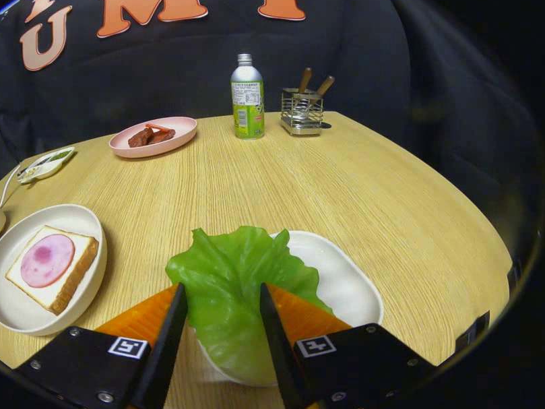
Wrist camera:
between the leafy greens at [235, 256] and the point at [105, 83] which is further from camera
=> the point at [105, 83]
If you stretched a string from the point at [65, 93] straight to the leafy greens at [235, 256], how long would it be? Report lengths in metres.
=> 0.925m
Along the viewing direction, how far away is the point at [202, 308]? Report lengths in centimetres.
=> 12.9cm
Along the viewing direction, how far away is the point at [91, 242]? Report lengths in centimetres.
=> 16.5cm
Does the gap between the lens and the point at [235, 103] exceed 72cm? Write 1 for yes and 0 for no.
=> 0
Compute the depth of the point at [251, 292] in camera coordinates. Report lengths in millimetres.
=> 142mm
